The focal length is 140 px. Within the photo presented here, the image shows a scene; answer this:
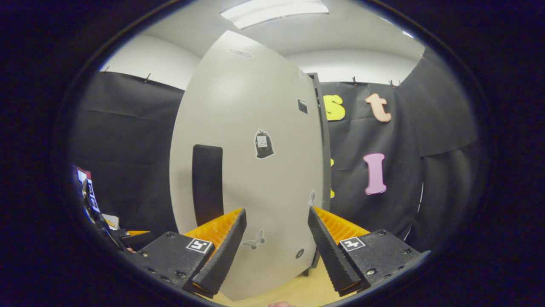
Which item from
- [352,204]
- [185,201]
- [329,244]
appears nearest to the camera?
[329,244]

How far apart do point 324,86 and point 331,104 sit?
0.223 meters

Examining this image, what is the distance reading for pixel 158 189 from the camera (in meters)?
0.771

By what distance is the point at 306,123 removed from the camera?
1.105ft

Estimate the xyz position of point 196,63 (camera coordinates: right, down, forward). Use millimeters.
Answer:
(-1109, -1523, 1289)

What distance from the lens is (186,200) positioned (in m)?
0.134

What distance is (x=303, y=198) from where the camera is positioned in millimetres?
300

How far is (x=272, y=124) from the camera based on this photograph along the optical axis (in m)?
0.252

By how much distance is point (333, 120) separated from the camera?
2.931 feet

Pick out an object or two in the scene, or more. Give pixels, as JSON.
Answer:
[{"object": "half-open cabinet door", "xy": [256, 179]}]

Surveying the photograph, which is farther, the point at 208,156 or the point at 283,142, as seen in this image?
the point at 283,142

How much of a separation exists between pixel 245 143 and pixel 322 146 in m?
0.258

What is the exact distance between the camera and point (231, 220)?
12.4cm

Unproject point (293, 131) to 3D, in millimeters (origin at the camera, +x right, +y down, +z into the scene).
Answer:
(44, -63, 294)

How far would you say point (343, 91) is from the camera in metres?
0.887

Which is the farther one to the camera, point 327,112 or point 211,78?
point 327,112

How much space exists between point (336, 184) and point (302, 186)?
2.061ft

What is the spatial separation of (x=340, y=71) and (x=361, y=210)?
52.99 inches
